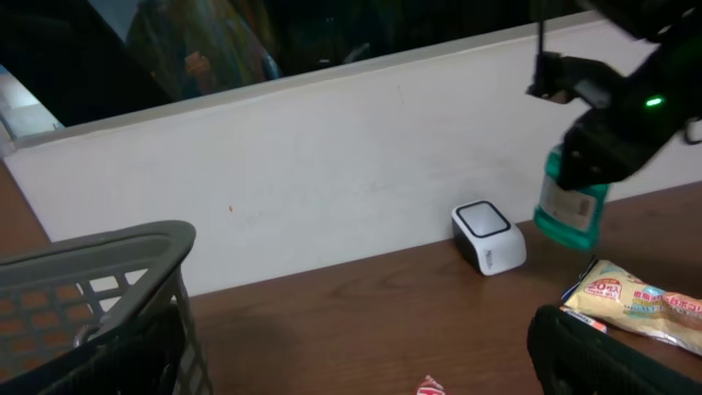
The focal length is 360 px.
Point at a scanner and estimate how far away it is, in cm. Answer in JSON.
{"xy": [489, 237], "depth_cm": 58.7}
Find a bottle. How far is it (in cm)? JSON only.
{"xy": [570, 203], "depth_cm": 38.0}
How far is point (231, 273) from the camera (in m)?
0.716
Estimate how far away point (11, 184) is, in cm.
60.7
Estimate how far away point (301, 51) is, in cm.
66.5
